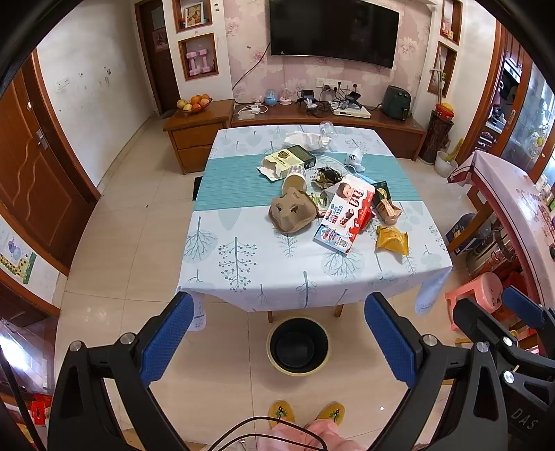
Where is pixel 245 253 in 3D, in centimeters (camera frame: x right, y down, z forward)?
(-6.5, 3.9, 44.5)

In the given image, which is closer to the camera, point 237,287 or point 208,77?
point 237,287

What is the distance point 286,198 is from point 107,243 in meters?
1.536

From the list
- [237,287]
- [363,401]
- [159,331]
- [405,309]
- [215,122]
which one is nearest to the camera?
[159,331]

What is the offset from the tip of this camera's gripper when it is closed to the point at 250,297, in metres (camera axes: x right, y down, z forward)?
(-0.054, 0.096, 0.296)

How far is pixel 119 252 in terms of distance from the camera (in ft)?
3.942

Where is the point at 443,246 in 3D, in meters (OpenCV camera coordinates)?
(0.444, 0.030, 0.439)

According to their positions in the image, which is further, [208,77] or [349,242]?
[208,77]

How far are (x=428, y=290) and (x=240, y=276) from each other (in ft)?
1.723

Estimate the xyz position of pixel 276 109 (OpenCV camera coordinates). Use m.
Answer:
(-0.003, -1.021, 1.529)

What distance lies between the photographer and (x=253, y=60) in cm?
129.5

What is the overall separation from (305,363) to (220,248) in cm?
71.6

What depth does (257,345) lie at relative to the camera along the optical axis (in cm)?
91.3

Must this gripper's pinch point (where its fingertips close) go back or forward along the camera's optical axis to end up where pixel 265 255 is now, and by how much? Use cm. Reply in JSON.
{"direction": "forward", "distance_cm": 31.2}

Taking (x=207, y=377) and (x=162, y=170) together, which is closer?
(x=207, y=377)

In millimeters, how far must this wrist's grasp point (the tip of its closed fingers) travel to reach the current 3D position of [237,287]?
291

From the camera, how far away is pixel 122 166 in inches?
71.69

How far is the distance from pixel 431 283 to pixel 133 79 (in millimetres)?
3474

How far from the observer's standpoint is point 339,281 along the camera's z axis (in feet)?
1.331

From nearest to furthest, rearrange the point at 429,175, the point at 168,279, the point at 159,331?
1. the point at 159,331
2. the point at 168,279
3. the point at 429,175

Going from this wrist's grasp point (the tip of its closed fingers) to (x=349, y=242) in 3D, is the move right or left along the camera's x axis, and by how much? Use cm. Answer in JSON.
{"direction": "right", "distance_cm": 15.4}

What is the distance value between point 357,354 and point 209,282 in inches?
33.04

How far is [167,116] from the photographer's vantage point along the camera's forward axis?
8.257ft

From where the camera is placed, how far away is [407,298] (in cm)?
100.3

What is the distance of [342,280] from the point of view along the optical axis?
406 mm

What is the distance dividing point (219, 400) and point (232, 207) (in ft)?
2.901

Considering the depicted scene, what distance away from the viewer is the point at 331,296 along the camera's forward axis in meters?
0.446
